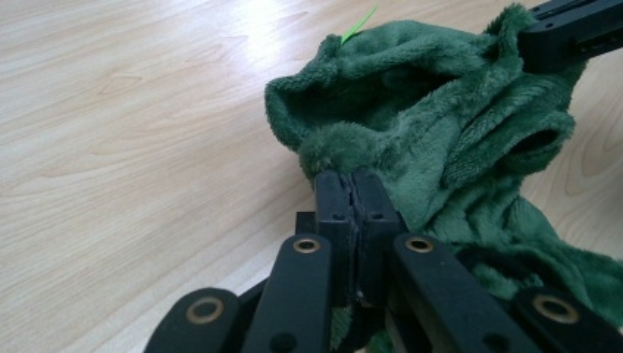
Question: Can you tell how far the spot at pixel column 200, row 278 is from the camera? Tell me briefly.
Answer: Roughly 17.6 centimetres.

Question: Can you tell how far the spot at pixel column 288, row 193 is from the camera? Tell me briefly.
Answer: Roughly 21.0 centimetres.

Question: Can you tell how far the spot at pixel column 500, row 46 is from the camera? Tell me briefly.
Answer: Roughly 14.8 centimetres.

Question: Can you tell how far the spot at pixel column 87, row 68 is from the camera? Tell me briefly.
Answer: Roughly 25.2 centimetres.

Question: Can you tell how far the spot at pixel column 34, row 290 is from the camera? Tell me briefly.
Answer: Roughly 16.6 centimetres.

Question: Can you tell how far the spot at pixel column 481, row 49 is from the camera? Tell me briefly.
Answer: Roughly 14.9 centimetres.

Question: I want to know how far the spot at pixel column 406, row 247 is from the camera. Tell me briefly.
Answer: 7.1 centimetres.

